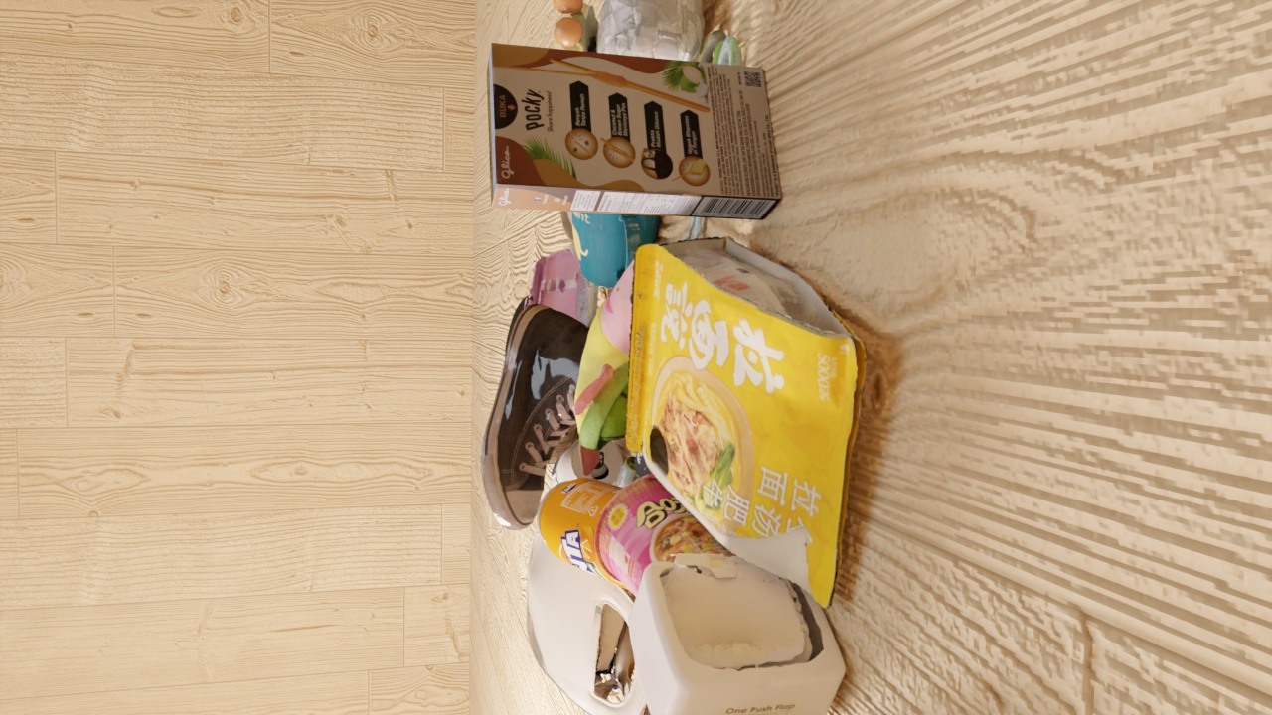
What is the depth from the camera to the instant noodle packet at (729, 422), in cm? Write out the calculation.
Edge pixels: (641, 247), (827, 604)
Physical size parallel to the image plane ~ 25.2 cm
Size in pixels = sqrt((827 - 641)**2 + (604 - 247)**2) = 403 px
Focal length ~ 910 px
Distance = focal length * physical size / size in pixels = 910 * 25.2 / 403 = 56.9 cm
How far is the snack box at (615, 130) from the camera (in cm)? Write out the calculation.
Edge pixels: (489, 125), (775, 141)
Physical size parallel to the image plane ~ 18.9 cm
Size in pixels = sqrt((775 - 489)**2 + (141 - 125)**2) = 286 px
Distance = focal length * physical size / size in pixels = 910 * 18.9 / 286 = 60.1 cm
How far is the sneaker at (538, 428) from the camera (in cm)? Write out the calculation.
Edge pixels: (557, 309), (505, 527)
Physical size parallel to the image plane ~ 22.8 cm
Size in pixels = sqrt((557 - 505)**2 + (527 - 309)**2) = 224 px
Distance = focal length * physical size / size in pixels = 910 * 22.8 / 224 = 92.6 cm
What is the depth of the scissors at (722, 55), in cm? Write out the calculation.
Edge pixels: (719, 29), (703, 236)
Physical size parallel to the image plane ~ 16.5 cm
Size in pixels = sqrt((719 - 703)**2 + (236 - 29)**2) = 208 px
Distance = focal length * physical size / size in pixels = 910 * 16.5 / 208 = 72.2 cm
